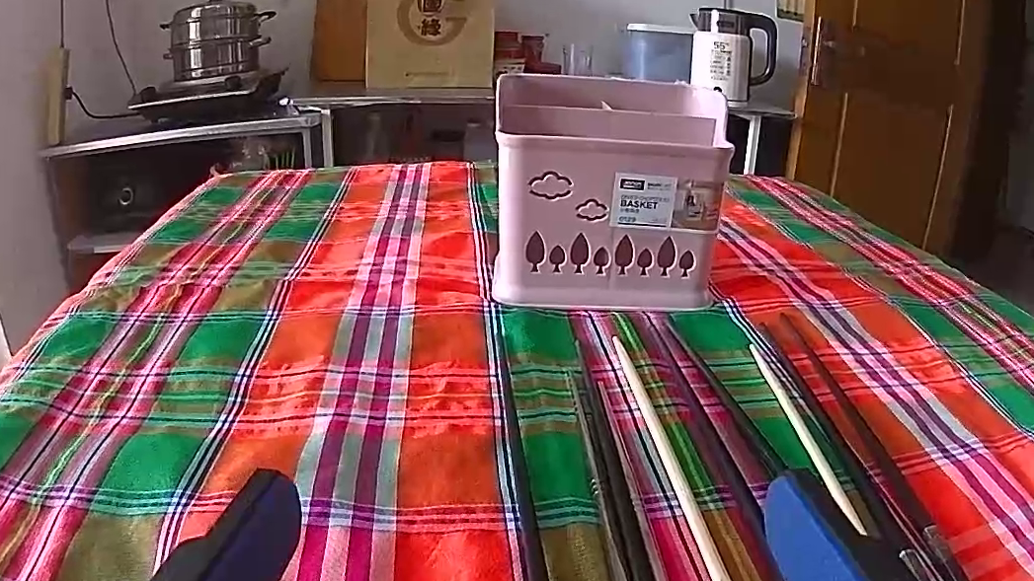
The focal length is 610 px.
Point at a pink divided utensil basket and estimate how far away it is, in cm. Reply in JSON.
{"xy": [610, 172], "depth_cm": 35.3}
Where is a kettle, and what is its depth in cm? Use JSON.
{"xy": [720, 47], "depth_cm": 126.8}
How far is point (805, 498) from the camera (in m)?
0.096
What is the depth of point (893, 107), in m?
1.432
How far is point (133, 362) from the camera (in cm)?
29.4
